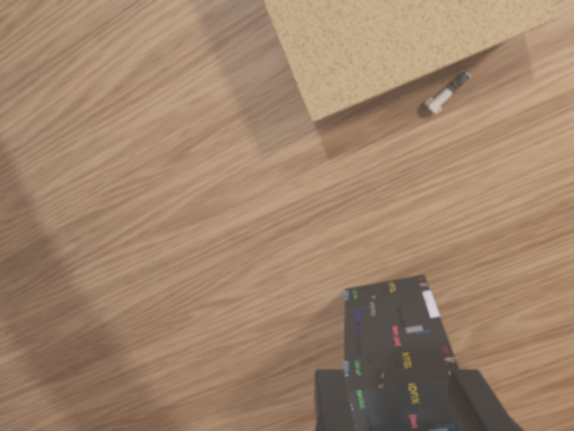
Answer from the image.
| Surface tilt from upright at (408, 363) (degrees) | 0 |
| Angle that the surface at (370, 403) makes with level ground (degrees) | 0 |
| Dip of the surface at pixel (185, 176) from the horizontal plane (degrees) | 0 |
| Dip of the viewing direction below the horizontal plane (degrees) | 70 |
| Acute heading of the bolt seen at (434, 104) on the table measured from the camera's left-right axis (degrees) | 46 |
